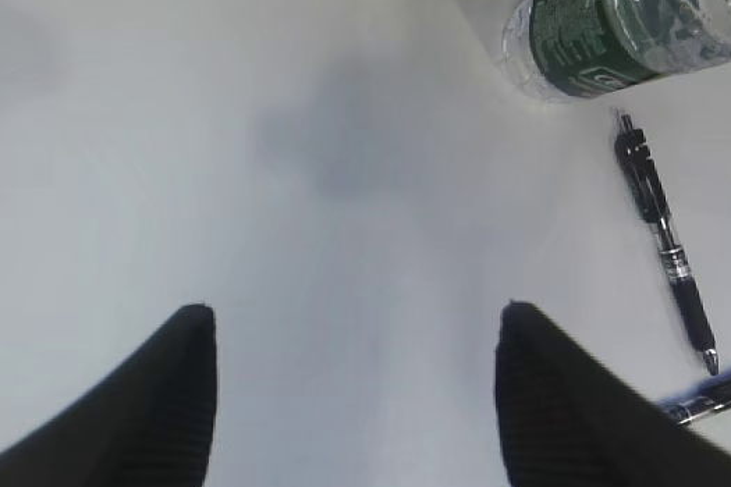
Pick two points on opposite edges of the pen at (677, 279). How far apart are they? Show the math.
Actual size ≈ 15.0 cm
Endpoints: (618, 112), (710, 373)
Size in the image = √((710 - 618)² + (373 - 112)²) = 277 px
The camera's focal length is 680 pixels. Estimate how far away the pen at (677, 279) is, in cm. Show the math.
Depth = focal length · actual size / size in the image = 680 · 15.0 / 277 = 36.8 cm
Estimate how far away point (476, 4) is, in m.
0.347
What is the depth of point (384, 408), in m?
0.315
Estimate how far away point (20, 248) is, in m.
0.272
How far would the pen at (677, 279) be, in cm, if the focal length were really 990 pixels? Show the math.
Depth = focal length · actual size / size in the image = 990 · 15.0 / 277 = 53.6 cm
